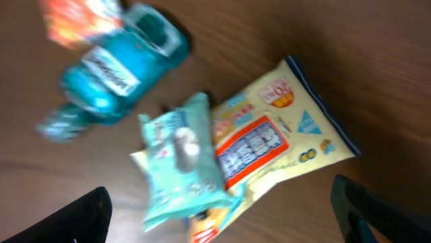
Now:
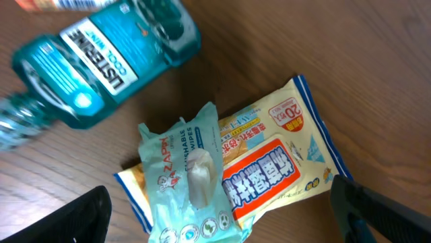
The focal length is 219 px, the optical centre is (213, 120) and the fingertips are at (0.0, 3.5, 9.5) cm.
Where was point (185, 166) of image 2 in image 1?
[171, 142]
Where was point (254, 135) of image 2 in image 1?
[243, 115]
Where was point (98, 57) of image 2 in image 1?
[109, 71]
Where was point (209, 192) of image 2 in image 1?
[191, 161]
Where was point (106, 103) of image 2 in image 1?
[120, 102]
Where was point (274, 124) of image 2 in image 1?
[262, 103]
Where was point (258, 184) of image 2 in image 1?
[245, 156]
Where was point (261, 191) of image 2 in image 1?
[248, 162]
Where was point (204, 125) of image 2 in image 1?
[191, 110]
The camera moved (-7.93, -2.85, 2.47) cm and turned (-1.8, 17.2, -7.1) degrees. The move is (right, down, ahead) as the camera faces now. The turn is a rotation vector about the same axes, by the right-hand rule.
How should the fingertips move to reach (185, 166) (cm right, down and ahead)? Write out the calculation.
In image 1: (171, 142)
Lens distortion: small
Without the rotation = (171, 142) rotated by (1.8, -17.2, 7.1) degrees = (94, 127)
Parallax in x = 94 − 185 = -91 px
Pixels from centre = 94 − 213 = -119 px
Depth = (focal length × move right − pixels from centre × move ahead) / parallax = (219 × (-7.93) − (-119) × 2.47) / (-91) = (-1736.67 − (-293.93)) / (-91) = -1442.74 / (-91) = 15.9 cm
Right of the camera = (x − centre x) × depth / focal length = (185 − 213) × 15.9 / 219 = -2.0 cm
Down from the camera = (y − centre y) × depth / focal length = (166 − 120) × 15.9 / 219 = 3.3 cm
From the fingertips = (right, down, depth) − fingertips = (-2.0, 3.3, 15.9) − (0.0, 3.5, 9.5) = (-2.0, -0.2, 6.4) cm
Between the fingers? no
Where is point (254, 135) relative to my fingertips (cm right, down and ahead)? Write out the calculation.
In image 1: (243, 115)
Lens distortion: small
Without the rotation = (243, 115) rotated by (1.8, -17.2, 7.1) degrees = (178, 108)
Parallax in x = 178 − 254 = -76 px
Pixels from centre = 178 − 213 = -35 px
Depth = (focal length × move right − pixels from centre × move ahead) / parallax = (219 × (-7.93) − (-35) × 2.47) / (-76) = (-1736.67 − (-86.45)) / (-76) = -1650.22 / (-76) = 21.7 cm
Right of the camera = (x − centre x) × depth / focal length = (254 − 213) × 21.7 / 219 = 4.1 cm
Down from the camera = (y − centre y) × depth / focal length = (135 − 120) × 21.7 / 219 = 1.5 cm
From the fingertips = (right, down, depth) − fingertips = (4.1, 1.5, 21.7) − (0.0, 3.5, 9.5) = (4.1, -2.0, 12.2) cm
Between the fingers? no
